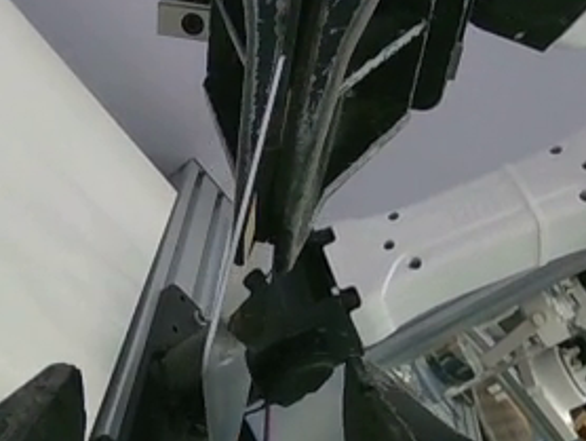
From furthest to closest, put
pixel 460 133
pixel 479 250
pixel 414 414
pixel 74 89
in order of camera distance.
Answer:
pixel 460 133
pixel 74 89
pixel 479 250
pixel 414 414

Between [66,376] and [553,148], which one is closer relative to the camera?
[66,376]

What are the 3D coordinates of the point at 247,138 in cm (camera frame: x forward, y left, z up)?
(15.5, 0.9, 1.5)

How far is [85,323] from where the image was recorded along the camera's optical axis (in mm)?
529

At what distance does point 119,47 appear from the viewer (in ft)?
2.526

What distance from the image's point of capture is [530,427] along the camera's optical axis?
1.375 m

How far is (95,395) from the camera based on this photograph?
1.644 ft

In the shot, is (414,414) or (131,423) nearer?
(414,414)

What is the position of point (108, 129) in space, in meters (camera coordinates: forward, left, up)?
(0.716, 0.162, 0.079)

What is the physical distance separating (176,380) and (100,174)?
200mm

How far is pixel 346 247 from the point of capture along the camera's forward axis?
506mm

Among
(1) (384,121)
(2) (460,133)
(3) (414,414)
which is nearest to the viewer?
(3) (414,414)

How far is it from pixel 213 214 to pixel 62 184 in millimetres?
227

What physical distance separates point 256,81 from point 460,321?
0.680 meters

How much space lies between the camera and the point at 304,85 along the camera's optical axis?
157 millimetres

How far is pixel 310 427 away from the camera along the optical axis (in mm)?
734

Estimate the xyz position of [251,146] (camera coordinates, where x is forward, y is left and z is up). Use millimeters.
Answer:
(155, 8, 14)

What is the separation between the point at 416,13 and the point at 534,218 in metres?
0.309

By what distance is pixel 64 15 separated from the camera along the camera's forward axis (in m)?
0.751

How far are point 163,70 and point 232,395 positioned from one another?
1.235 feet

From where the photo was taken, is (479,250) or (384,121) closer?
(384,121)

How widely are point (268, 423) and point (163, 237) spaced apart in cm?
18.1

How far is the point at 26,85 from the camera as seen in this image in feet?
2.069
